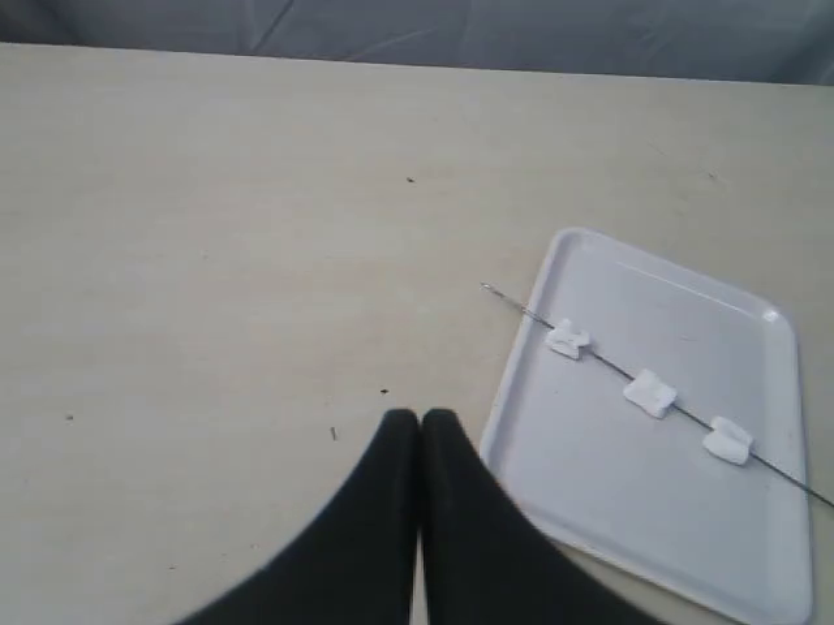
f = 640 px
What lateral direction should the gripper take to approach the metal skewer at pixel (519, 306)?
right

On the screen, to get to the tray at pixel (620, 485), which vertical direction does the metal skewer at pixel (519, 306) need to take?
down

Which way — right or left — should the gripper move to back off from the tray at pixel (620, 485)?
left

